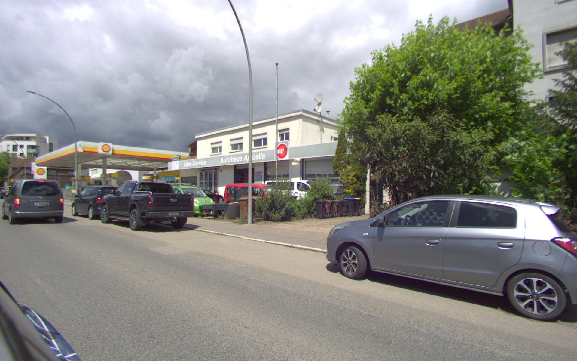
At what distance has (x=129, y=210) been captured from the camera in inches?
449

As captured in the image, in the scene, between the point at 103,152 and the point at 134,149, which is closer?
the point at 103,152

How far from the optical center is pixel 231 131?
29180mm

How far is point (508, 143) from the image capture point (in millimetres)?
7972

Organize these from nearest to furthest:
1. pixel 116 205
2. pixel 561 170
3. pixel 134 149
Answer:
pixel 561 170, pixel 116 205, pixel 134 149

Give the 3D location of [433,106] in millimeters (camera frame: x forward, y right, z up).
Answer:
(8561, 4259, 2037)

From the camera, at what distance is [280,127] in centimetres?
2492

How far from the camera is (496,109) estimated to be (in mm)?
7889

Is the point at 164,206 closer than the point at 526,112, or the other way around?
the point at 526,112

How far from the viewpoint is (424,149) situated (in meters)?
7.75

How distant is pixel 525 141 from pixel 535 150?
20.7 inches

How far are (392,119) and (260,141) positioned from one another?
67.1 ft

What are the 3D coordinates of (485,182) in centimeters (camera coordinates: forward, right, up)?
(711, 478, -6)

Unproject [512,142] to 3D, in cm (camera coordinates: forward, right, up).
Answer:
(809, 616, 96)

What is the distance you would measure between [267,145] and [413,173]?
71.7ft

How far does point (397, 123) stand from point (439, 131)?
1.63 meters

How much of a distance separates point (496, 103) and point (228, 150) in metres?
24.5

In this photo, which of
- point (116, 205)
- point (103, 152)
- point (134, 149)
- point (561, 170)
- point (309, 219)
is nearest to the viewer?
point (561, 170)

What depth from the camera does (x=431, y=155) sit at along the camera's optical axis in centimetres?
831

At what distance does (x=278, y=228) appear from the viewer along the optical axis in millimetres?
11359

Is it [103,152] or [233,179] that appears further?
[103,152]

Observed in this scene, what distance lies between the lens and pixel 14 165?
71287 millimetres

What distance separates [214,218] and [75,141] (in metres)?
23.4
